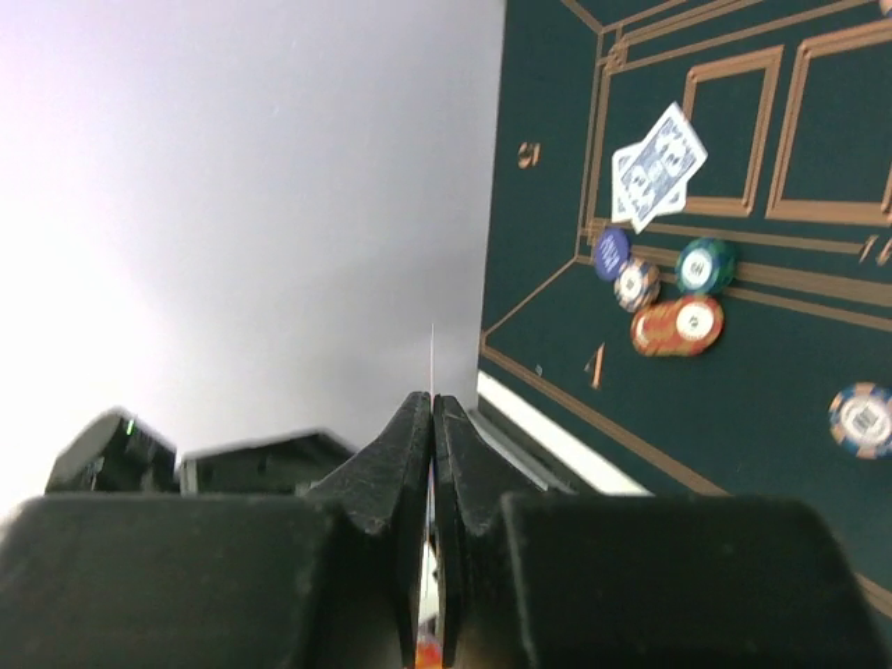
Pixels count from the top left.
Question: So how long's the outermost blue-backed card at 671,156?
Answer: ~8.5 cm

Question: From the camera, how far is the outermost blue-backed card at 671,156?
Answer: ~44.7 cm

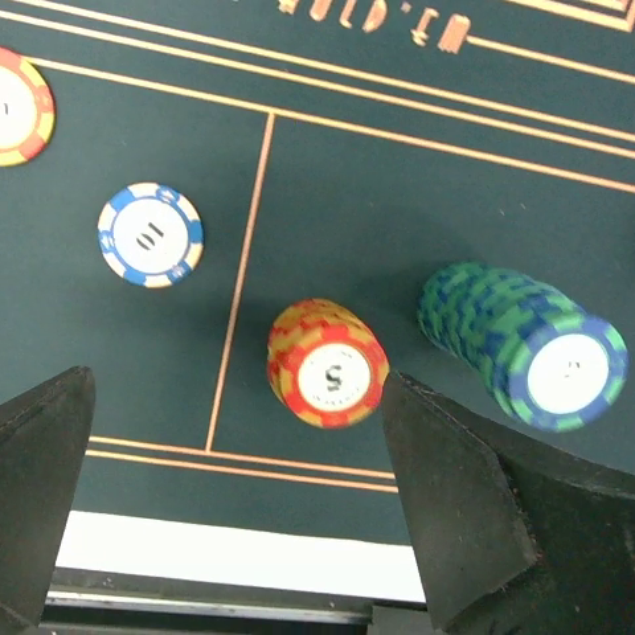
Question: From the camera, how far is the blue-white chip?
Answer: ~20.1 cm

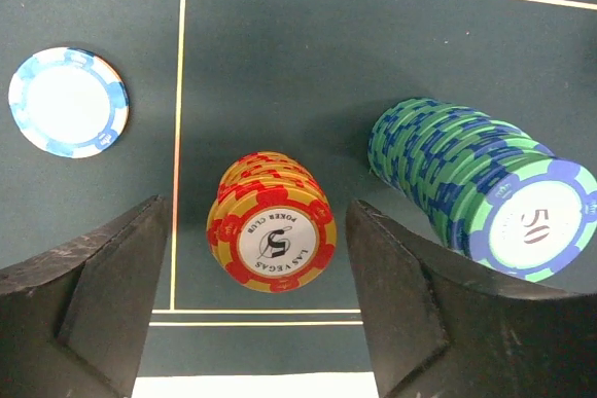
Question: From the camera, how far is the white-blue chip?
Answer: ~14.2 cm

